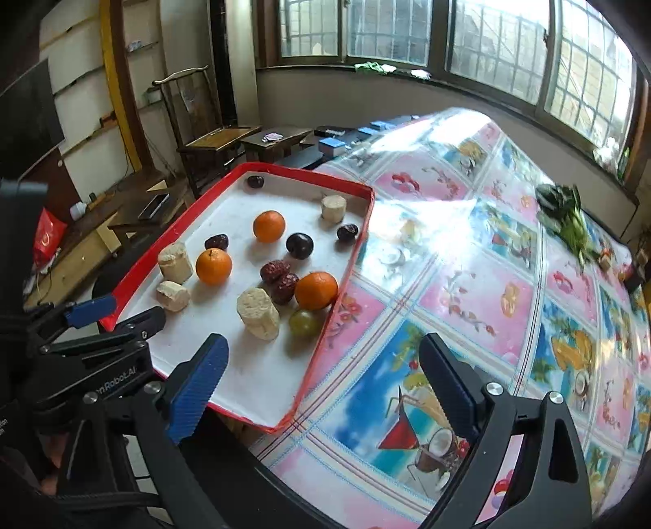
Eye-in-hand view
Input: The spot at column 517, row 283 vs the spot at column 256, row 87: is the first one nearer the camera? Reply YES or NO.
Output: YES
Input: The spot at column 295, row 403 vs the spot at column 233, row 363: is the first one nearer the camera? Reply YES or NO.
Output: YES
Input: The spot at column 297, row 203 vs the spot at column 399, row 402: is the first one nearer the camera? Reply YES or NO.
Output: NO
